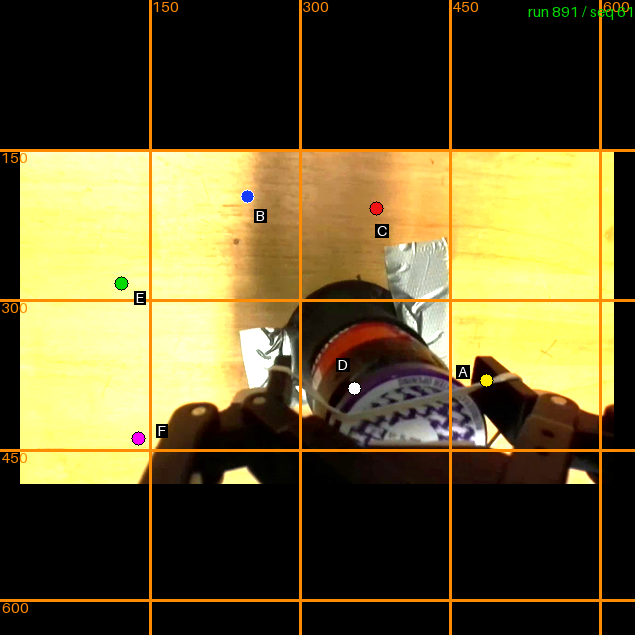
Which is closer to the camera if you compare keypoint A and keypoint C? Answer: keypoint A
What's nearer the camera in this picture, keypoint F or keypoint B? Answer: keypoint B
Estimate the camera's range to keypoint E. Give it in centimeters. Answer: 24.2
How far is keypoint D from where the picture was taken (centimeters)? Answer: 13.7
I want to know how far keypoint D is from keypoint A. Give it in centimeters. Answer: 5.8
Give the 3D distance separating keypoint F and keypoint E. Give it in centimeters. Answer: 12.4
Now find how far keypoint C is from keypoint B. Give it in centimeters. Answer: 9.1
